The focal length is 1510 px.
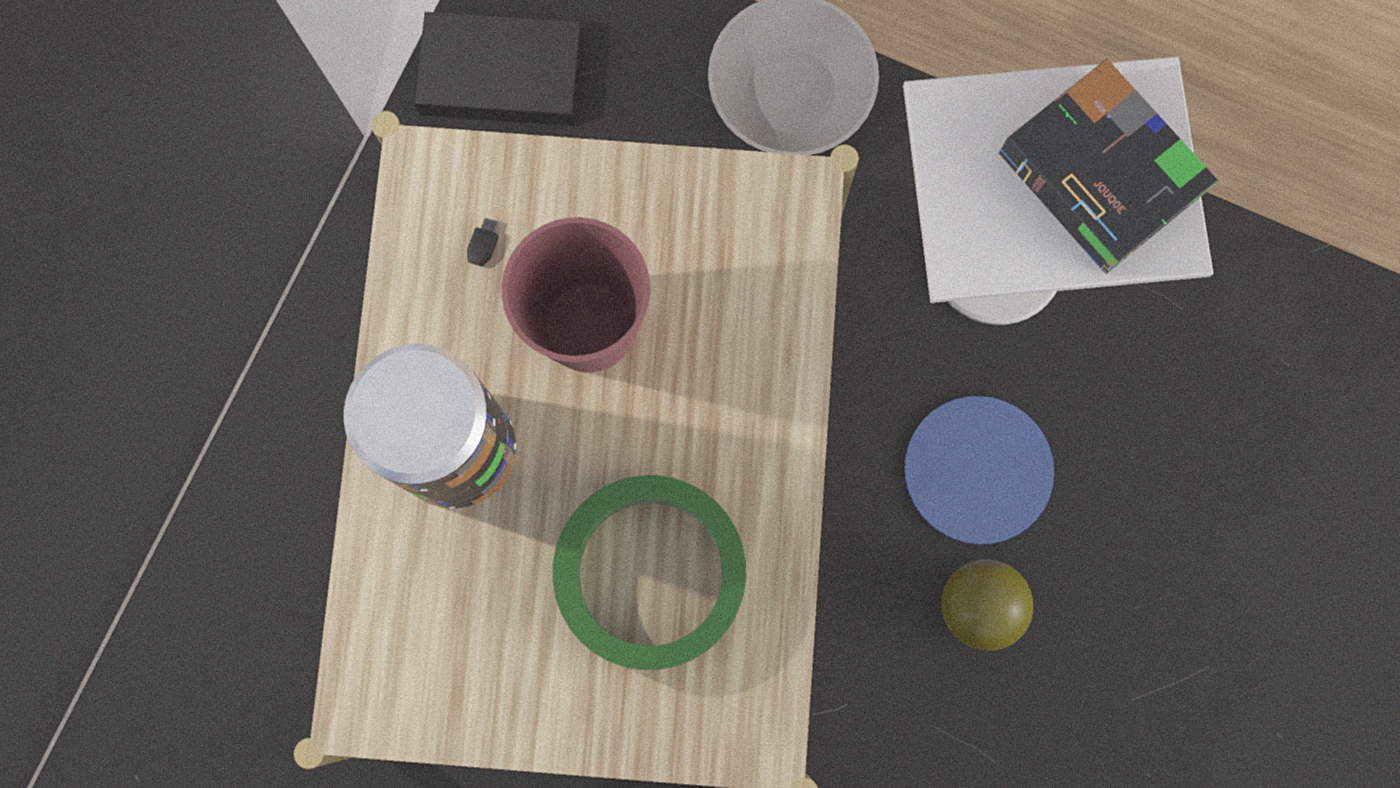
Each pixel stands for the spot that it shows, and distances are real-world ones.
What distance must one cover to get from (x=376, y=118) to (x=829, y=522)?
0.384 meters

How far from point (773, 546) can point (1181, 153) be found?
1.002 ft

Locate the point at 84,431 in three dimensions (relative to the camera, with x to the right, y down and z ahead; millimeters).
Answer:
(-650, 40, 1590)

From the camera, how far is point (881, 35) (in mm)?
1477

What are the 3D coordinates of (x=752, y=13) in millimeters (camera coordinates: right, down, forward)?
(35, -257, 1016)

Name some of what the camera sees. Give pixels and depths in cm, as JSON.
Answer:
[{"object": "ball", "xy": [987, 605], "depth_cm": 91.9}, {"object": "bowl", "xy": [793, 76], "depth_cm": 103.5}]

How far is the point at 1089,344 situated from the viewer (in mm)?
1005

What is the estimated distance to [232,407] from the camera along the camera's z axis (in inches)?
39.36

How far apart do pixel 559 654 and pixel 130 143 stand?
2.851 ft

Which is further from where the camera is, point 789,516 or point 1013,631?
point 1013,631

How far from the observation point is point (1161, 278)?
2.720 ft

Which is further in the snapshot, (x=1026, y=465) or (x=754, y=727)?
(x=1026, y=465)

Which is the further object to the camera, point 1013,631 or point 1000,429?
point 1000,429

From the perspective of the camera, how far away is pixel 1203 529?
98.3 cm

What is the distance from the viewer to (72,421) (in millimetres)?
1555

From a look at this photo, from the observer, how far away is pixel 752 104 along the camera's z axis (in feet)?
3.384

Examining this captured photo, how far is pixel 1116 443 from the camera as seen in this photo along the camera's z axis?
993 mm

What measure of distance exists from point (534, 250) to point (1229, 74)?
752mm
